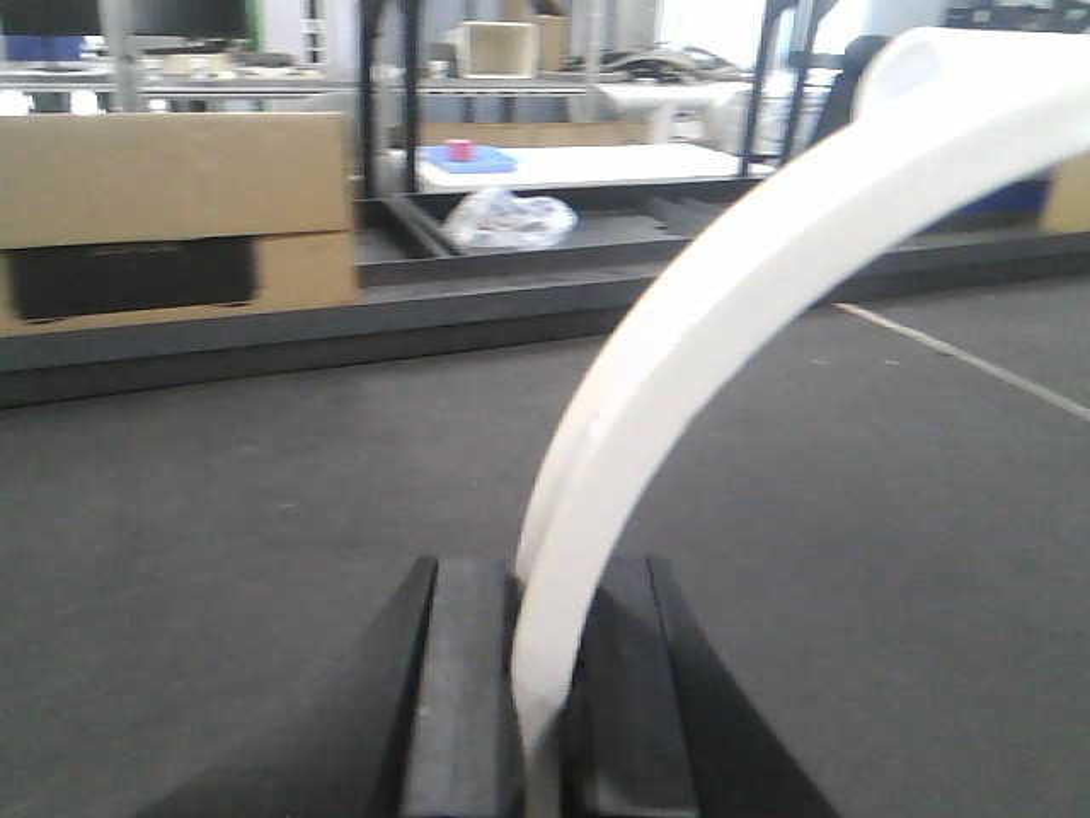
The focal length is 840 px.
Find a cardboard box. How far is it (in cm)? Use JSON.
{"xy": [142, 217], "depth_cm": 89.3}
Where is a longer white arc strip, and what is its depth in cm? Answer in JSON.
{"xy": [963, 135], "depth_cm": 8.3}
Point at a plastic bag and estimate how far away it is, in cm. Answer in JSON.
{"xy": [554, 220], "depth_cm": 159.6}
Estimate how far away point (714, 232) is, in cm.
10.1
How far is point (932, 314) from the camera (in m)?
1.263
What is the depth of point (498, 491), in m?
0.765
